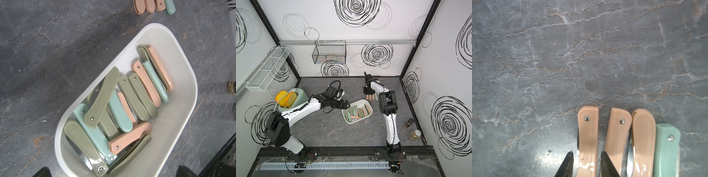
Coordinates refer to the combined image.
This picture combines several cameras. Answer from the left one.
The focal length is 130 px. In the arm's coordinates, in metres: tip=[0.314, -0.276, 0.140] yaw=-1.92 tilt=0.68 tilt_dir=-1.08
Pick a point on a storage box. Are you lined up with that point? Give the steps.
Storage box: at (182, 104)
Going straight down, the gripper lands at: (76, 136)
Error right in the picture ≈ 0.204 m
Error up in the picture ≈ 0.039 m
Picture right, in the arm's axes = (cos(yaw), sin(yaw)) = (cos(-1.92), sin(-1.92)) = (-0.342, -0.940)
Picture up, in the arm's axes = (-sin(yaw), cos(yaw)) = (0.940, -0.342)
Move = error right · picture right + error up · picture up = 0.204 · (-0.342, -0.940) + 0.039 · (0.940, -0.342) = (-0.033, -0.205) m
Goal = tip + move = (0.314, -0.276) + (-0.033, -0.205) = (0.281, -0.481) m
Length of the move = √((-0.033)² + (-0.205)²) = 0.208 m
Lined up (within 0.02 m)? 0.208 ≥ 0.02, so no
